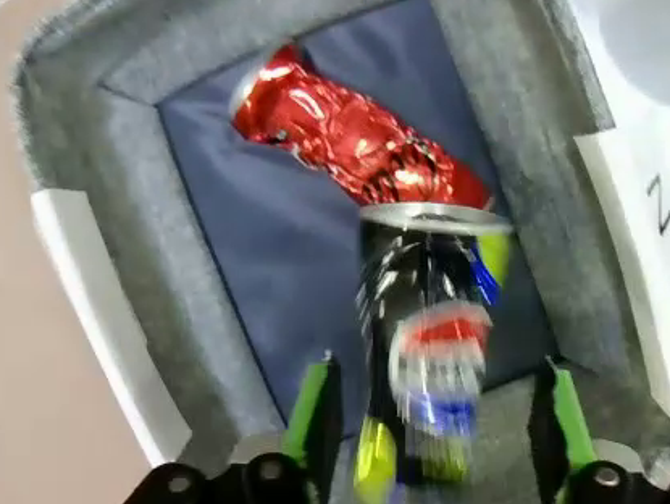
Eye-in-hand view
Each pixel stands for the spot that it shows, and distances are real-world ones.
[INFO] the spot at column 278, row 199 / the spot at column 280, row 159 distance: 2.1 cm
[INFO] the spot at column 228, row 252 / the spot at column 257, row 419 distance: 9.5 cm
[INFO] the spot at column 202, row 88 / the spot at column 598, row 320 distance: 24.4 cm
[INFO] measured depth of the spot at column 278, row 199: 31.1 cm
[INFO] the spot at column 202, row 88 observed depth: 30.6 cm
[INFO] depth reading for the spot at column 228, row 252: 31.8 cm
